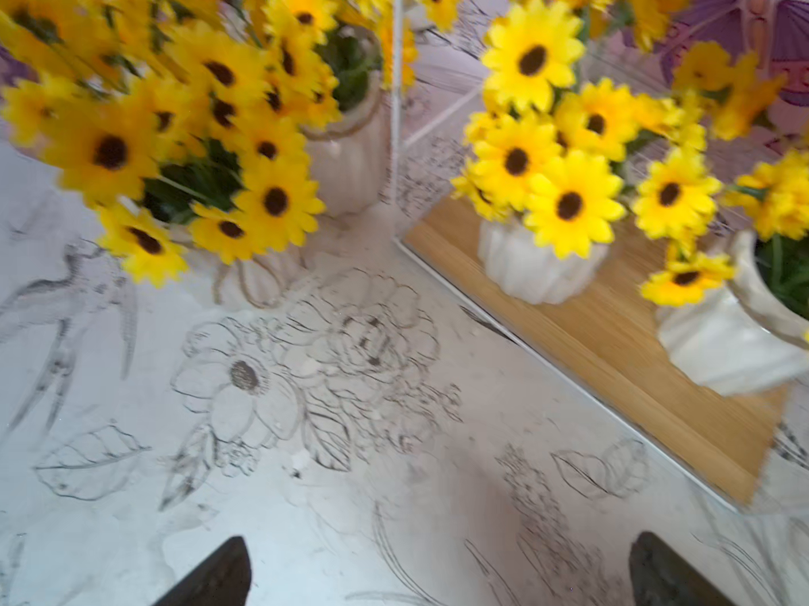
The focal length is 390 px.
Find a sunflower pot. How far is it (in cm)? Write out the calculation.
Position in the image: (735, 342)
Endpoints: (673, 364), (777, 299)
Span in the image = √((777 - 673)² + (364 - 299)²) = 123 px
Physical span ≈ 7.5 cm
Distance from the camera = focal length · physical span / span in the image = 390 · 7.5 / 123 = 23.8 cm
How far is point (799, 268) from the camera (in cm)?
20.9
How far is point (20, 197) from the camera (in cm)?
29.8
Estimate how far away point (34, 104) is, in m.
0.176
